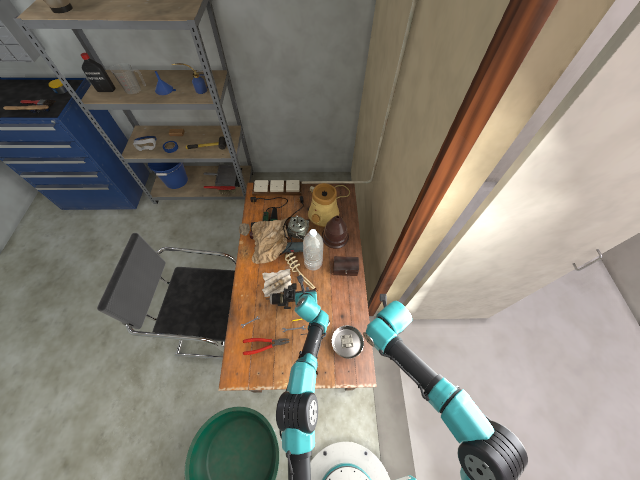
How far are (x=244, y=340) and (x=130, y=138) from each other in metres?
2.033

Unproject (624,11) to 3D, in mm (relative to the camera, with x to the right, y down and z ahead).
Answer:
(1787, -1341, 1720)

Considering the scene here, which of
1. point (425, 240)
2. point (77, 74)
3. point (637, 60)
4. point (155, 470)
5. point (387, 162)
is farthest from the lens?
point (77, 74)

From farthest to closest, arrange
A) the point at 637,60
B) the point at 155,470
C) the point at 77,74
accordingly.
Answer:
the point at 77,74
the point at 155,470
the point at 637,60

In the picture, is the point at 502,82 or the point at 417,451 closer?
the point at 502,82

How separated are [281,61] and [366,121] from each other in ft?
2.392

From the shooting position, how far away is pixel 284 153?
2782mm

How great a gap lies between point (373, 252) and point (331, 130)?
125.2 centimetres

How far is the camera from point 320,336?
1120mm

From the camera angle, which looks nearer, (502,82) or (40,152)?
(502,82)

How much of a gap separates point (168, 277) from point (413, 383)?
2.019 metres

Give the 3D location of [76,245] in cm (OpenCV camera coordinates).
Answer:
(-208.8, 4.7, 251.4)

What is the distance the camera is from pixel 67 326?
7.092 feet

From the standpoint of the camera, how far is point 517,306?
2293mm

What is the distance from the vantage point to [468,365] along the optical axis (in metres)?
2.064

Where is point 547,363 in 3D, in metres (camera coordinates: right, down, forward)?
(1.614, 0.876, 2.079)

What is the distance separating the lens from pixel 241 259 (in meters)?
1.621

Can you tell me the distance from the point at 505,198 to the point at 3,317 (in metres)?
3.297

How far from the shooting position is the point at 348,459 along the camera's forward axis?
1.744 m

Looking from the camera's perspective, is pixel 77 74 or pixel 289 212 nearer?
pixel 289 212

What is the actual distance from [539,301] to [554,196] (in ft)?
5.778

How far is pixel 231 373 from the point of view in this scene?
4.340 ft

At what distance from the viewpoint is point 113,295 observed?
1406 millimetres
